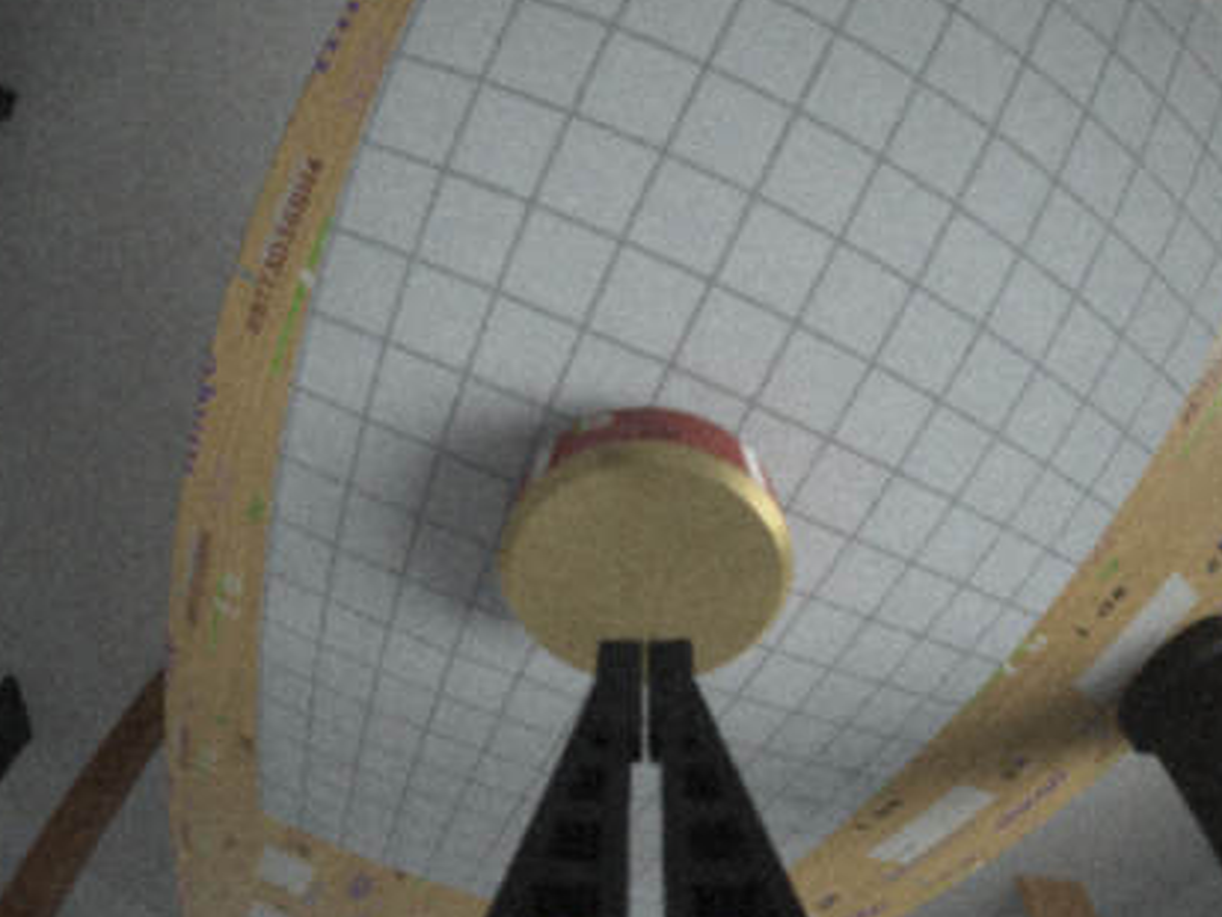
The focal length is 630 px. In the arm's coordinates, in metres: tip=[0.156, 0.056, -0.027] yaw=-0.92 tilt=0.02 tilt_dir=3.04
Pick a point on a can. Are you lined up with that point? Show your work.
Can: pixel (648, 541)
Spot straight below the gripper: (646, 535)
Offset right in the picture ≈ 0.000 m
Offset up in the picture ≈ -0.002 m
Picture right, in the arm's axes = (cos(yaw), sin(yaw)) = (cos(-0.92), sin(-0.92)) = (0.606, -0.796)
Picture up, in the arm's axes = (-sin(yaw), cos(yaw)) = (0.796, 0.606)
Move = offset right × picture right + offset up × picture up = 0.000 × (0.606, -0.796) + (-0.002) × (0.796, 0.606) = (-0.002, -0.001) m
Goal = tip + move = (0.156, 0.056) + (-0.002, -0.001) = (0.154, 0.055) m
Distance to move = √((-0.002)² + (-0.001)²) = 0.002 m
Lined up (within 0.02 m)? 0.002 < 0.02, so yes
